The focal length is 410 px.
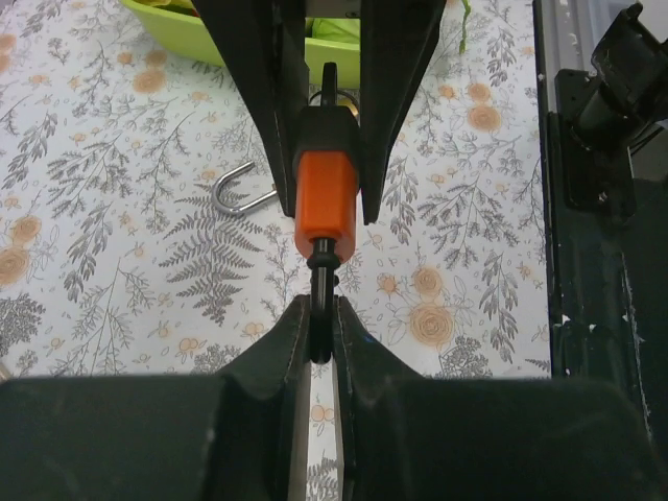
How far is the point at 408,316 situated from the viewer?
0.377 metres

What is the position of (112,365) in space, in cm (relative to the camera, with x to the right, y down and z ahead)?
(-18.8, 9.8, 35.7)

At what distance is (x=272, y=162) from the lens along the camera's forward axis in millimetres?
144

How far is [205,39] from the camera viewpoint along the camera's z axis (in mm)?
448

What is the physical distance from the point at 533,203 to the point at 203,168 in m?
0.355

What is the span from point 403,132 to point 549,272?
0.708ft

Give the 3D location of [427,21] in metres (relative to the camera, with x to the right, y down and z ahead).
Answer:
(0.026, -0.059, 0.102)

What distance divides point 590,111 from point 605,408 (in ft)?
1.637

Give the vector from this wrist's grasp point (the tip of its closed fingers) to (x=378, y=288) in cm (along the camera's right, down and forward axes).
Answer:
(5.1, 1.4, 23.9)

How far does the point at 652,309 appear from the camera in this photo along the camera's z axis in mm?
379

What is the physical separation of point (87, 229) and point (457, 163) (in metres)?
0.396

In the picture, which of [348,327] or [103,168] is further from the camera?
[103,168]

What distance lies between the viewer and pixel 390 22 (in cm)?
10.4

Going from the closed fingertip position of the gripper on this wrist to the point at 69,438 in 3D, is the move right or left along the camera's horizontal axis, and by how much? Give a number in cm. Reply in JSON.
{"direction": "left", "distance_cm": 1.8}

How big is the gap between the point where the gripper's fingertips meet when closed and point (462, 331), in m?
0.261

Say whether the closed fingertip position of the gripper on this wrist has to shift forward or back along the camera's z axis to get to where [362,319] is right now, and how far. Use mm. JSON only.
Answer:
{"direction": "forward", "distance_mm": 227}

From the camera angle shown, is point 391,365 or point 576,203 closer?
point 391,365

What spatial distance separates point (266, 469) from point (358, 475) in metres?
0.016

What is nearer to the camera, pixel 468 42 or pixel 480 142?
pixel 480 142

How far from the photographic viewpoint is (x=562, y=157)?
45.0cm

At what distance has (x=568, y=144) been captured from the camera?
454 millimetres

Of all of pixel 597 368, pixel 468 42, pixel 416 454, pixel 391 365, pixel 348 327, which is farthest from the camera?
pixel 468 42

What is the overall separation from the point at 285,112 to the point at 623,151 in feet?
1.540

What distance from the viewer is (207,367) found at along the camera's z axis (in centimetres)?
35.7

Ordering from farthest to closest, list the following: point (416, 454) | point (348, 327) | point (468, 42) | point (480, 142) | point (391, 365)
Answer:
point (468, 42) > point (480, 142) > point (348, 327) > point (391, 365) > point (416, 454)

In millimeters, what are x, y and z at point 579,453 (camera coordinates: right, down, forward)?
(19, 15, 30)

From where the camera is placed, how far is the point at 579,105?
472mm
